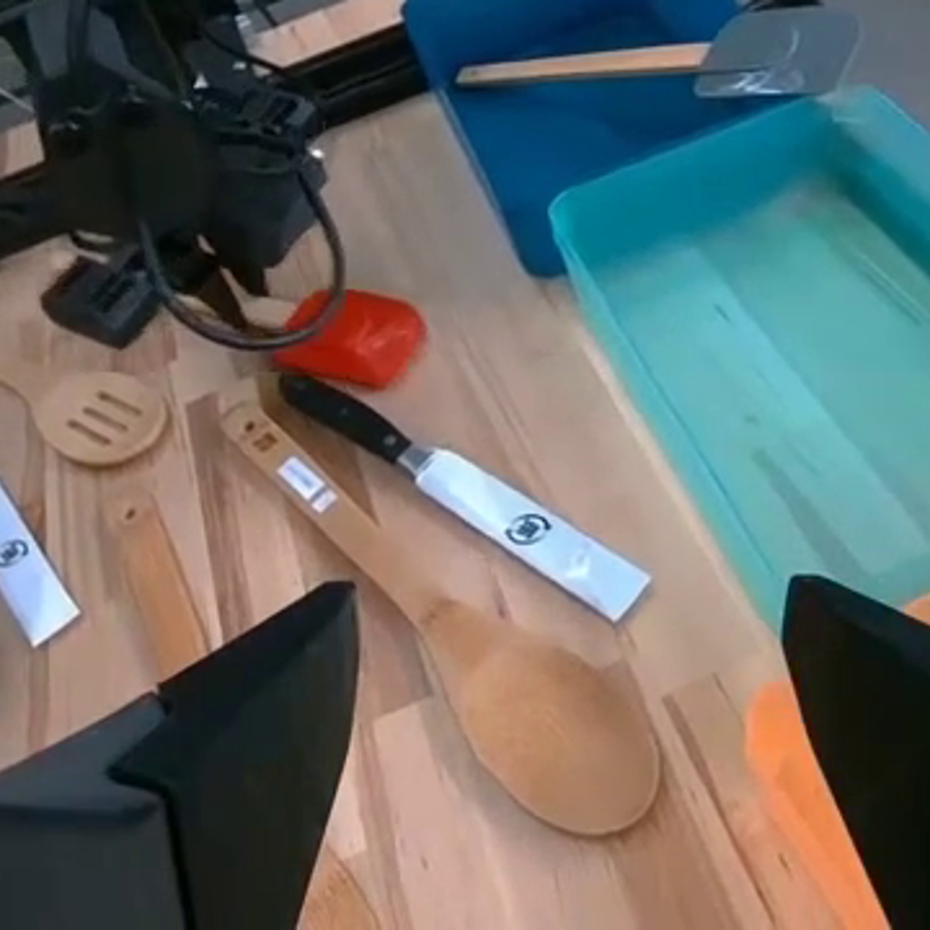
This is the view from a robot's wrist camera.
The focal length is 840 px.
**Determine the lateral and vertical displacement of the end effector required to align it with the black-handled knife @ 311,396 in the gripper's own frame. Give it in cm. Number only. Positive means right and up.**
(-12.0, -6.9)

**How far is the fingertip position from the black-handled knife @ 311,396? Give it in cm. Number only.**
37.5

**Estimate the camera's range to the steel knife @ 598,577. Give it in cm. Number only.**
37.8

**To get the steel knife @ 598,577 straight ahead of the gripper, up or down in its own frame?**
down

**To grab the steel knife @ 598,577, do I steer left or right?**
right

